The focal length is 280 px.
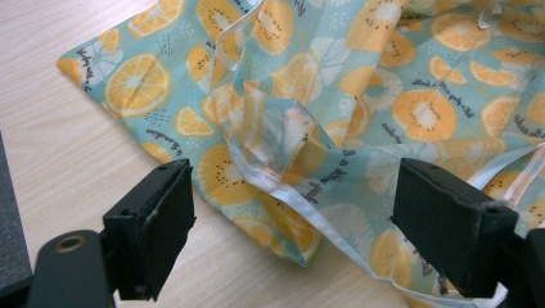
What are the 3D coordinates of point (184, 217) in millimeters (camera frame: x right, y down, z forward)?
(-29, 21, 93)

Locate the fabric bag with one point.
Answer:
(359, 96)

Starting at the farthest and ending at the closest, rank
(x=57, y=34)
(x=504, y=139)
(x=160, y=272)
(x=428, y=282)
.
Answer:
(x=57, y=34) > (x=504, y=139) > (x=428, y=282) > (x=160, y=272)

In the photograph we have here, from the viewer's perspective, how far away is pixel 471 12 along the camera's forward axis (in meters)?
0.245

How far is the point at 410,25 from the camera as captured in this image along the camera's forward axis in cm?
24.0

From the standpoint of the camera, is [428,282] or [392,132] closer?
[428,282]

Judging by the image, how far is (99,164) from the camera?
186mm

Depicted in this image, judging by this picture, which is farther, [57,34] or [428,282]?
[57,34]

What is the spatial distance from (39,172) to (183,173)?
156mm

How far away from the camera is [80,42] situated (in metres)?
0.241

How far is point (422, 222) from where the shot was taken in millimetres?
84

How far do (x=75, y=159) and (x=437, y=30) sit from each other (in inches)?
11.83

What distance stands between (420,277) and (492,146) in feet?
0.321

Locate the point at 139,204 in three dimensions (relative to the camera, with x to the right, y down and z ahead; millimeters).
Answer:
(-33, 13, 69)

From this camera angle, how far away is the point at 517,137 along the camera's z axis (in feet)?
0.591

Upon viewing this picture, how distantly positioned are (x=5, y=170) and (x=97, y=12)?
0.163m

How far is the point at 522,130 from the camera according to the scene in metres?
0.184

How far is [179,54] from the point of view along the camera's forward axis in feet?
0.717
